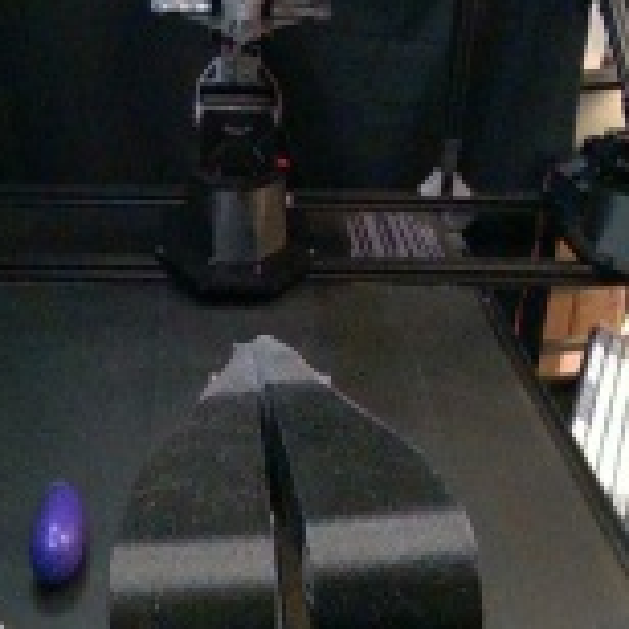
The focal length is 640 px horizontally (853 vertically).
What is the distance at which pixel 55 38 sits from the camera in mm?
975

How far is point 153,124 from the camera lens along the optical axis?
3.422 ft

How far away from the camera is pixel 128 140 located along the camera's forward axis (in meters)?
1.049

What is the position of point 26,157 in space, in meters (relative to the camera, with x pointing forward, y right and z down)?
(1.035, -0.494, -0.201)

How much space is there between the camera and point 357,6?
101.5 cm

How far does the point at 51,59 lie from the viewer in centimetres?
98.7

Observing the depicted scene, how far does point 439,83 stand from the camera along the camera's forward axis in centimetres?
107.6

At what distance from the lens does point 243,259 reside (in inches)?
32.76

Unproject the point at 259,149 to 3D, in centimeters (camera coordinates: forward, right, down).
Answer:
(79.5, -7.0, -15.6)

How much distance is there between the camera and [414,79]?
107.0cm

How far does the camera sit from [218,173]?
2.621ft

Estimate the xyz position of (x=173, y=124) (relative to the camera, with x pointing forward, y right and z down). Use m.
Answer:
(1.046, -0.238, -0.240)
